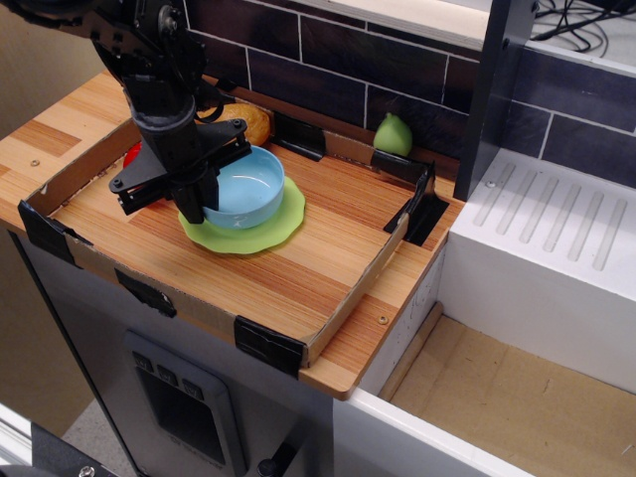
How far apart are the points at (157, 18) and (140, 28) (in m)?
0.019
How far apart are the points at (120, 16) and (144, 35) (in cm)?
1.6
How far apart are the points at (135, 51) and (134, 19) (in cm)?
2.8
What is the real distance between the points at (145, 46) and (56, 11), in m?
0.063
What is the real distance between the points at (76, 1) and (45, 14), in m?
0.015
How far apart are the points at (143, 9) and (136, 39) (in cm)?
1.5
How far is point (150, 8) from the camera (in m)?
0.302
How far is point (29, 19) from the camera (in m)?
0.283
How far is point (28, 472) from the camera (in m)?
0.253
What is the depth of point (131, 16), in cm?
28.7
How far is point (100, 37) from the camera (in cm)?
29.7
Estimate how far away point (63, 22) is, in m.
0.286
